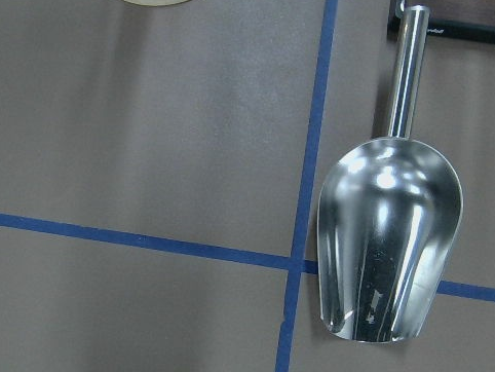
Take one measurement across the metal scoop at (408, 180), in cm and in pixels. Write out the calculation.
Real size: about 8.7 cm
Edges: (341, 157), (462, 200)
Size in pixels = sqrt((462 - 341)^2 + (200 - 157)^2) = 128 px
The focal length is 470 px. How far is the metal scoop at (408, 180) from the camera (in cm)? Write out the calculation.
Depth = focal length * real size / size in pixels = 470 * 8.7 / 128 = 31.9 cm
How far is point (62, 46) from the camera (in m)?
0.40
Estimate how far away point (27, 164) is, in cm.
39.0
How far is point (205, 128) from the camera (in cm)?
38.6
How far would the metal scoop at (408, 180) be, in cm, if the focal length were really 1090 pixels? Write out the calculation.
Depth = focal length * real size / size in pixels = 1090 * 8.7 / 128 = 74.1 cm
